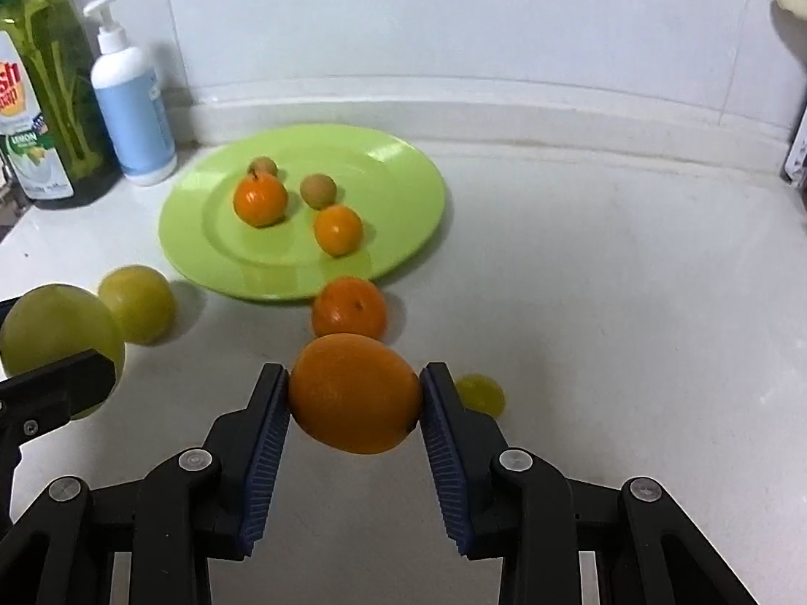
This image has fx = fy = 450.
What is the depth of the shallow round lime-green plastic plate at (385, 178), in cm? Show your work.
Actual size ≈ 21.6 cm
Edge pixels: (164, 251), (436, 169)
Size in the image = √((436 - 164)² + (251 - 169)²) = 284 px
Depth = focal length · actual size / size in the image = 450 · 21.6 / 284 = 34.2 cm
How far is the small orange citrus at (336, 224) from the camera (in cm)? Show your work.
Actual size ≈ 3.3 cm
Edge pixels: (330, 206), (346, 254)
Size in the image = √((346 - 330)² + (254 - 206)²) = 51 px
Depth = focal length · actual size / size in the image = 450 · 3.3 / 51 = 29.1 cm
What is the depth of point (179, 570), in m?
0.049
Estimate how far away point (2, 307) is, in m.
0.135
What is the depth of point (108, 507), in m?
0.064
